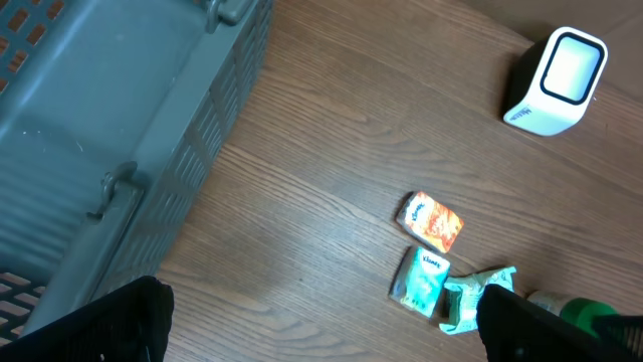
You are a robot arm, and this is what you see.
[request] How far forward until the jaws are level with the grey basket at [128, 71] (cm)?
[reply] 34.1 centimetres.
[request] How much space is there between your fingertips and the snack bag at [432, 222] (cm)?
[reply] 35.7 centimetres.
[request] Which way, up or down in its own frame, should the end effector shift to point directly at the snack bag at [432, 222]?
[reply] Down.
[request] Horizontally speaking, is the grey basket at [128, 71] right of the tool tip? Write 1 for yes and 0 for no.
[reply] 0
